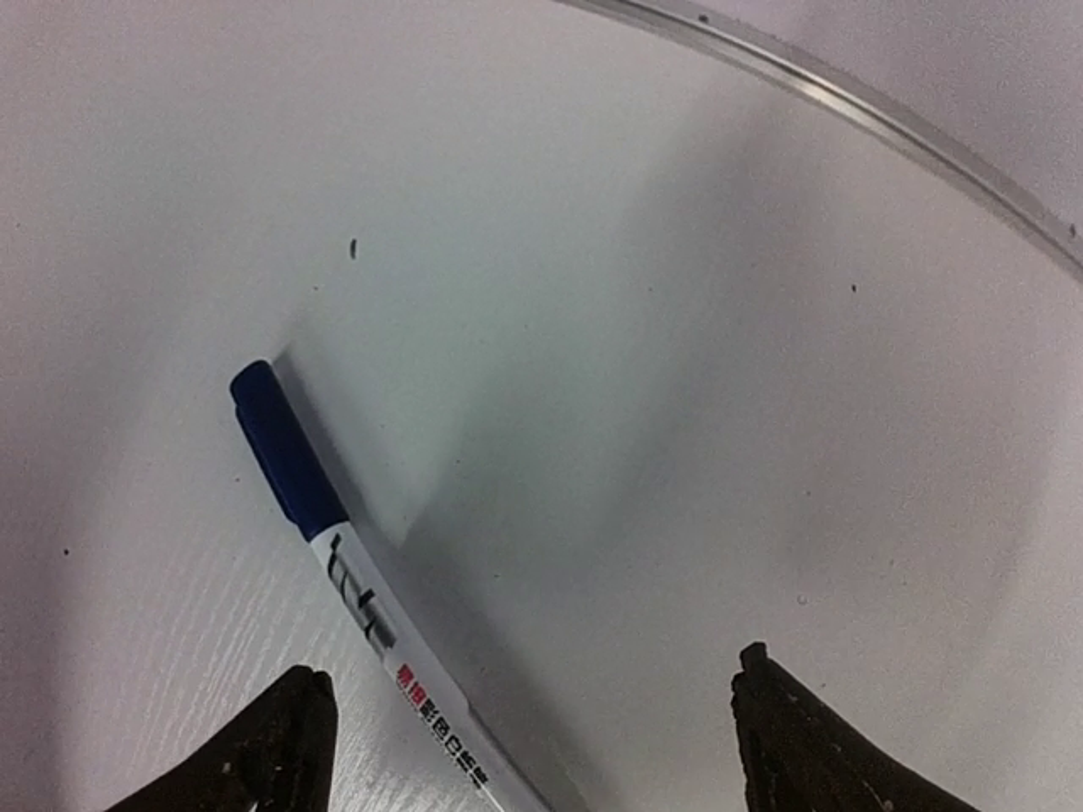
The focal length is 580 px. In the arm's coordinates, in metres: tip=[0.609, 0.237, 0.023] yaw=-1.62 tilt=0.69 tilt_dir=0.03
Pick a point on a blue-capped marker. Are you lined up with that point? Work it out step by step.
Blue-capped marker: pixel (339, 559)
Spot straight below the gripper: (546, 672)
Gap right in the image ≈ -0.042 m
Gap up in the image ≈ 0.024 m
Image right, in the arm's axes = (cos(yaw), sin(yaw)) = (cos(-1.62), sin(-1.62)) = (-0.049, -0.999)
Image up, in the arm's axes = (-sin(yaw), cos(yaw)) = (0.999, -0.049)
Move = gap right × image right + gap up × image up = -0.042 × (-0.049, -0.999) + 0.024 × (0.999, -0.049) = (0.026, 0.041) m
Goal = tip + move = (0.609, 0.237) + (0.026, 0.041) = (0.635, 0.278) m
Distance to move = √(0.026² + 0.041²) = 0.049 m
Lined up (within 0.02 m)? 0.049 ≥ 0.02, so no
